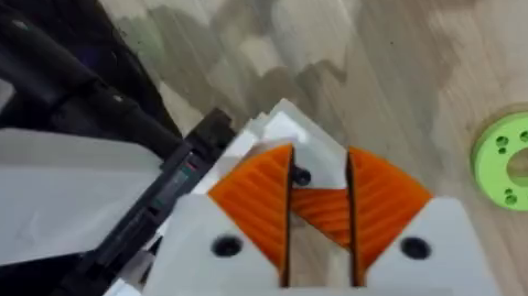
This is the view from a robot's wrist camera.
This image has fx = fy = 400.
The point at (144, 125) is 169mm above the table.
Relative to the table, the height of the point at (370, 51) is 0mm.
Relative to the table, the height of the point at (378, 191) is 252mm.
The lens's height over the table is 357mm.
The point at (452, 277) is 283mm above the table.
